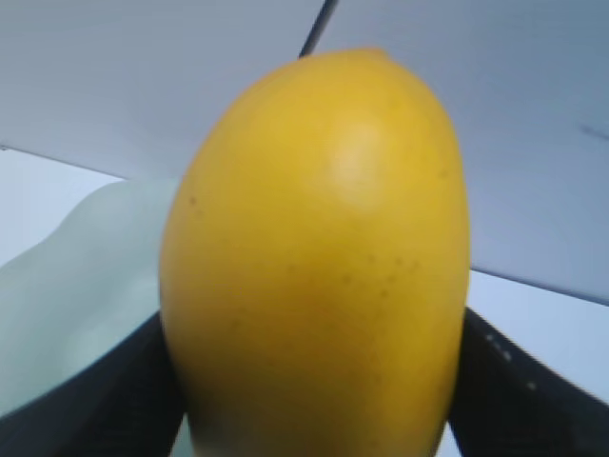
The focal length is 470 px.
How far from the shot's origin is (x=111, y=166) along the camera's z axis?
0.275 metres

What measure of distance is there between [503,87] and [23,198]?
0.837ft

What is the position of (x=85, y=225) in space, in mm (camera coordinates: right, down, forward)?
(-128, 8, 274)

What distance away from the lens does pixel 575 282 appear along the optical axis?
1.212ft

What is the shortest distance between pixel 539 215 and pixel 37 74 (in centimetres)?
27.1

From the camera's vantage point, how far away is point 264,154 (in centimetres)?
7.5

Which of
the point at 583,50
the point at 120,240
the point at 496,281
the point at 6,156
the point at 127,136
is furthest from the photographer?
the point at 496,281

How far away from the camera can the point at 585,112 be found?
194 mm

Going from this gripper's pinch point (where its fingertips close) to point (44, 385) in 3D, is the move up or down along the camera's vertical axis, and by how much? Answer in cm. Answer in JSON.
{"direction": "down", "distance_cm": 3.6}

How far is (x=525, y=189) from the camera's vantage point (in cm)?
25.2

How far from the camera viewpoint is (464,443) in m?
0.103

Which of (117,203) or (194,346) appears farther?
(117,203)

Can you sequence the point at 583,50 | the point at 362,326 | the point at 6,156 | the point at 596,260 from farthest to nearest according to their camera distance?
the point at 596,260, the point at 6,156, the point at 583,50, the point at 362,326

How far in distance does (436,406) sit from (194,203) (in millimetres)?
59

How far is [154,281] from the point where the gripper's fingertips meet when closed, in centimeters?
13.9

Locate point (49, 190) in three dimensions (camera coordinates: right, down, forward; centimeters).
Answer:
(-14.8, -1.2, 27.4)

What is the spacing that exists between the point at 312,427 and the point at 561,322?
35.3 centimetres

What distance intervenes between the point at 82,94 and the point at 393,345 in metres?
0.196

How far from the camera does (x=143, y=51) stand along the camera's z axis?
0.187m

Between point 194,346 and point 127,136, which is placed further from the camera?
point 127,136

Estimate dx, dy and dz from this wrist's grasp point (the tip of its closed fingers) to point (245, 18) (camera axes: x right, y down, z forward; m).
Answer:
(-0.024, -0.105, 0.049)

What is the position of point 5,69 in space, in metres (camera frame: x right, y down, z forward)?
(-0.130, -0.062, 0.205)

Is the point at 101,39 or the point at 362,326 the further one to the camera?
the point at 101,39

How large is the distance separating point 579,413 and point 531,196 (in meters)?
0.207

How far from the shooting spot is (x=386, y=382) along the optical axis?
0.079 metres

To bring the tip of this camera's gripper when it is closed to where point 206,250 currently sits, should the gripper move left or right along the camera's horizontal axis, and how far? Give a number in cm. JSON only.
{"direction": "left", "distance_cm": 1.9}

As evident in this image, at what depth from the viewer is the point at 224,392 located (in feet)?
0.270
